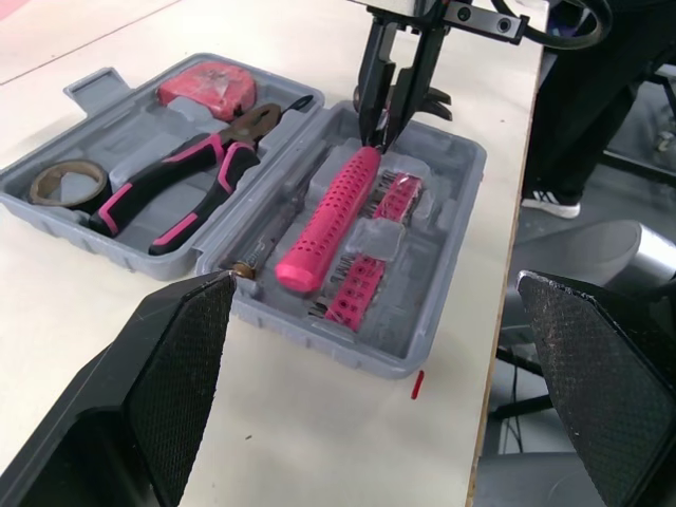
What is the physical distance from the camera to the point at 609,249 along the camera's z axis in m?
0.363

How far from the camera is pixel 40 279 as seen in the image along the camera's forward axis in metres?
0.205

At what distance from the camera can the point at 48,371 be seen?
0.179m

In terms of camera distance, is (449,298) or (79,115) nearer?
(449,298)

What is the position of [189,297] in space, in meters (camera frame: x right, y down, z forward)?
(-0.028, 0.009, 0.078)

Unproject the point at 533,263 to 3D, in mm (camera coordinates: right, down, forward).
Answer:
(201, 14, 423)

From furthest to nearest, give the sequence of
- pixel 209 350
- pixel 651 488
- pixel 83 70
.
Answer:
pixel 83 70 > pixel 209 350 > pixel 651 488

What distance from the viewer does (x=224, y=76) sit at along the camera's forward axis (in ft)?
1.043

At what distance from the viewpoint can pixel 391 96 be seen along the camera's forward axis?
0.803 feet

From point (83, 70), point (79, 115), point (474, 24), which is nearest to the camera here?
point (474, 24)

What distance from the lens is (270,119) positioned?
0.985 ft

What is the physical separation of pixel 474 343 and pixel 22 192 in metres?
0.263

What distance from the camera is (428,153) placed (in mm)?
305

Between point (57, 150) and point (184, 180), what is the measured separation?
0.249 feet

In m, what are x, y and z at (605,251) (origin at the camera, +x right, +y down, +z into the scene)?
(0.238, 0.002, 0.365)

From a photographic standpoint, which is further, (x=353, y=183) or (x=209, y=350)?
(x=353, y=183)

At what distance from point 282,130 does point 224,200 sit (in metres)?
0.077

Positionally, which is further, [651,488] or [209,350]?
[209,350]

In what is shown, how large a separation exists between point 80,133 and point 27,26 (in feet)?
0.644

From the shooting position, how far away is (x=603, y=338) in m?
0.071

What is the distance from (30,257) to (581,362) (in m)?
0.245

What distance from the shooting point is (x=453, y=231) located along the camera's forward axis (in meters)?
0.245

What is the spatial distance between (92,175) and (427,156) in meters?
0.220
